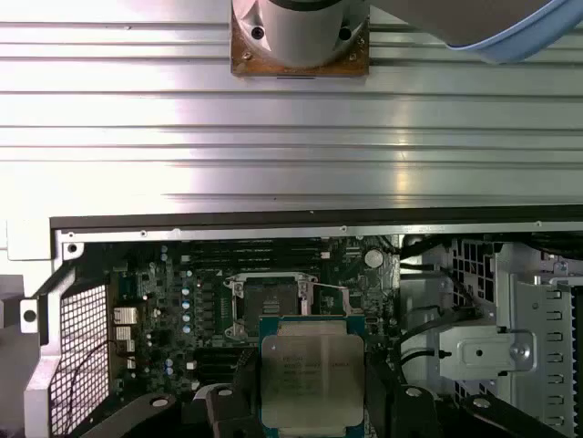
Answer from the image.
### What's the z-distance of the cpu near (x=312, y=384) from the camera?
approx. 14.9cm

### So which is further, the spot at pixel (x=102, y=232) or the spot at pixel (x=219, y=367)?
the spot at pixel (x=219, y=367)

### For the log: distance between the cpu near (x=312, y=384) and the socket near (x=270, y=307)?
approx. 25.3cm

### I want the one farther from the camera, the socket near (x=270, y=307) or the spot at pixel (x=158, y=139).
the socket near (x=270, y=307)

